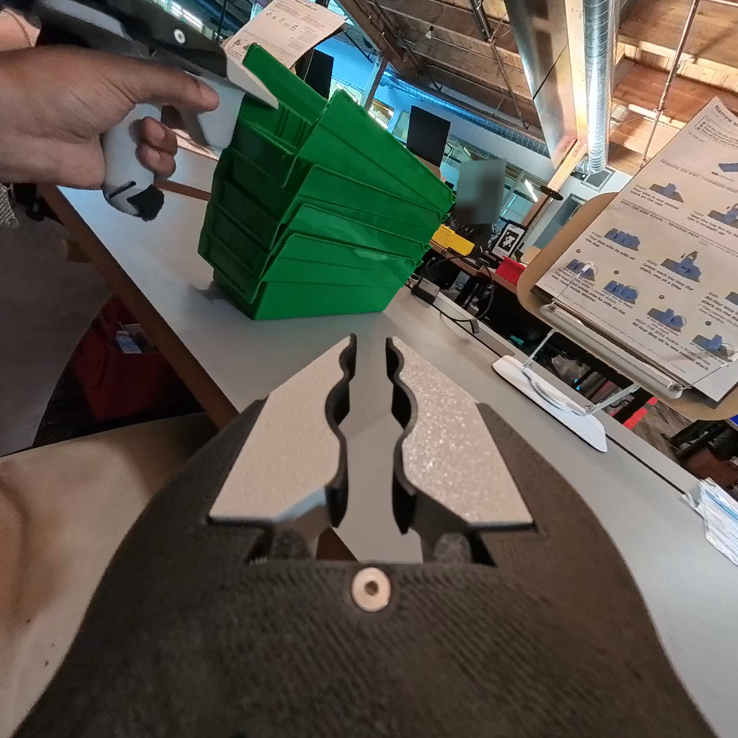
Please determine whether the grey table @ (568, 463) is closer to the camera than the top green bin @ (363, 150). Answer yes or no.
No
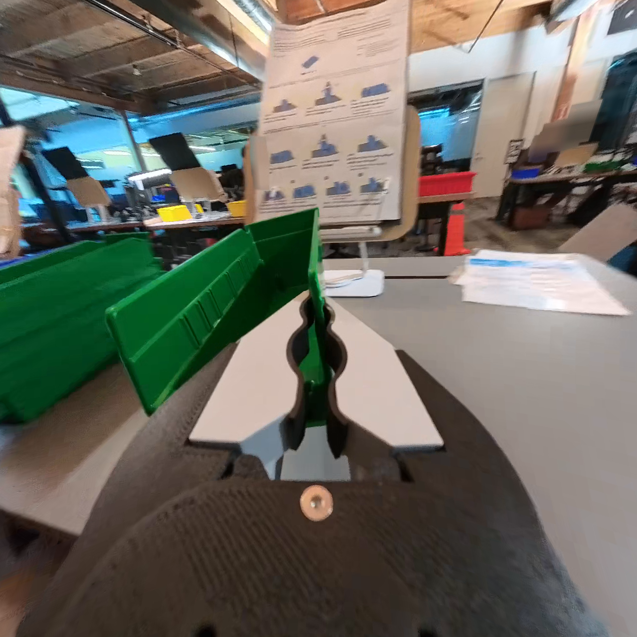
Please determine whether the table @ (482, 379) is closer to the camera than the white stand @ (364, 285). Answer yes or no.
Yes
